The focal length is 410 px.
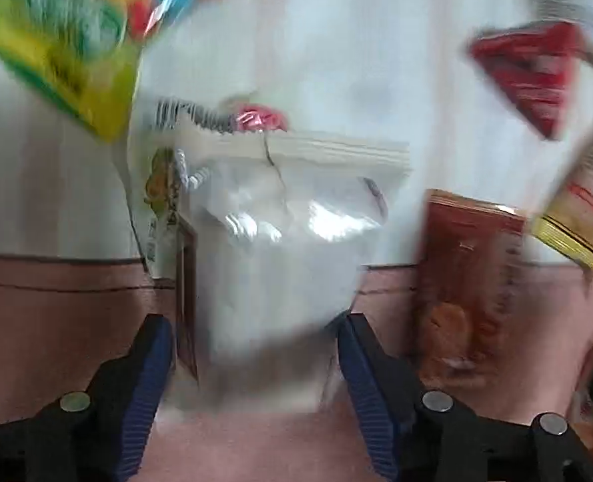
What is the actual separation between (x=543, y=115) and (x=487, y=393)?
0.153 meters

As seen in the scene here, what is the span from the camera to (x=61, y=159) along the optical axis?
0.410 feet

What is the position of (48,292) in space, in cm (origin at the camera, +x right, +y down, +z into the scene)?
(-9.0, 2.0, 13.0)

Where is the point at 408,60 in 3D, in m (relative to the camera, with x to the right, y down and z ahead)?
(0.049, -0.076, 0.159)

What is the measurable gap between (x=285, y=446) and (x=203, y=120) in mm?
153

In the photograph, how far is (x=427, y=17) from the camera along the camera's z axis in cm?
16.0

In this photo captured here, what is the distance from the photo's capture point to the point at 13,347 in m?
0.127

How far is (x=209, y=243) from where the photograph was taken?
102mm

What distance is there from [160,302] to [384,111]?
0.376 feet

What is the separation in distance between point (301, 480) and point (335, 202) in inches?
6.41

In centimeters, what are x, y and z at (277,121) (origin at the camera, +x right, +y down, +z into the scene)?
(-0.6, -4.3, 14.4)

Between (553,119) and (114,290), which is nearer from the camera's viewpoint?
(114,290)

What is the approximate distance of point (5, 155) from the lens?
0.117 m

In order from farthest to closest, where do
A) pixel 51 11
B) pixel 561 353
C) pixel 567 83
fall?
pixel 561 353 → pixel 567 83 → pixel 51 11

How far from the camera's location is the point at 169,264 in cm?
14.0

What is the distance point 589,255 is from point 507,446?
16.9 cm

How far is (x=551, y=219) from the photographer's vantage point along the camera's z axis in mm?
193

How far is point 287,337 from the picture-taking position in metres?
0.114

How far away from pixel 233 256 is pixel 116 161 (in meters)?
0.064

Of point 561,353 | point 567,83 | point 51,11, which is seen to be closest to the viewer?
point 51,11

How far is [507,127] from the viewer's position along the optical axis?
0.597ft

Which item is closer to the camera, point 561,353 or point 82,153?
point 82,153

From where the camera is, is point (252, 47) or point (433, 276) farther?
point (433, 276)
